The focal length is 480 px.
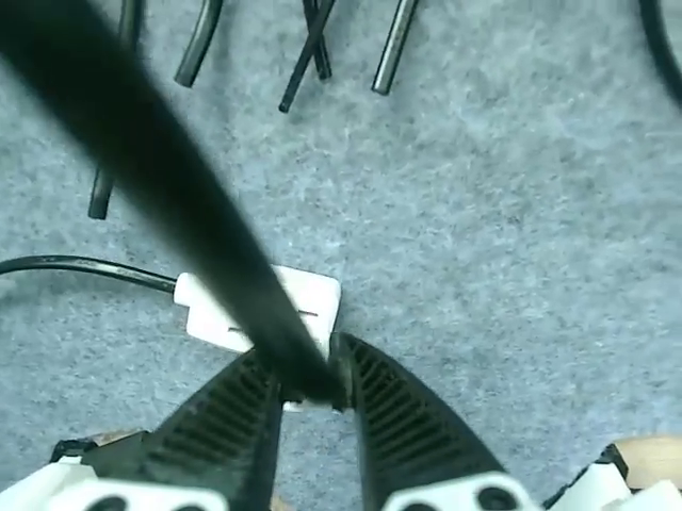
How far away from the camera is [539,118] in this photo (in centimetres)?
14.9

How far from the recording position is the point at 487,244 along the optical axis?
16.5cm

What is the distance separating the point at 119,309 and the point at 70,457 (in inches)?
2.97

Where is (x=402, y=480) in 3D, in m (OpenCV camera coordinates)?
(0.008, 0.038, 0.082)

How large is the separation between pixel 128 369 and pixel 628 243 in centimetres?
19.4

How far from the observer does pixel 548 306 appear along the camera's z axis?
172 mm

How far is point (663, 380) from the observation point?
0.18m

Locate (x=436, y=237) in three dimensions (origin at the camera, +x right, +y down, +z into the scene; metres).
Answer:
(0.029, -0.006, 0.166)

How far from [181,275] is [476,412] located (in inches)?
4.91

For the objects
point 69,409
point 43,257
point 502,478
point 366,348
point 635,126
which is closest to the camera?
point 502,478

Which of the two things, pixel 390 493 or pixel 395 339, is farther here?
pixel 395 339

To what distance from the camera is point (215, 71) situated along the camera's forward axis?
15.2cm

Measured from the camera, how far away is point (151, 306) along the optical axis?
0.18 metres

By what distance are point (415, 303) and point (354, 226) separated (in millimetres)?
37

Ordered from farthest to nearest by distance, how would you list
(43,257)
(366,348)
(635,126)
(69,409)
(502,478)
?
(69,409)
(43,257)
(635,126)
(366,348)
(502,478)

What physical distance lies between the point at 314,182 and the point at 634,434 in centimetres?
15.5

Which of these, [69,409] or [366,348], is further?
[69,409]

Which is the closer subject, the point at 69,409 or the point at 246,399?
the point at 246,399

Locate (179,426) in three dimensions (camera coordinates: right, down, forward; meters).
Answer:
(-0.032, 0.032, 0.090)

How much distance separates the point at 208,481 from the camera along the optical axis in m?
0.08

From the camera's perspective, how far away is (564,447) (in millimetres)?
191

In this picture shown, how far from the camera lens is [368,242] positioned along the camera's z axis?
169mm

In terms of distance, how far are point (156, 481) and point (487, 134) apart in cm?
12.9
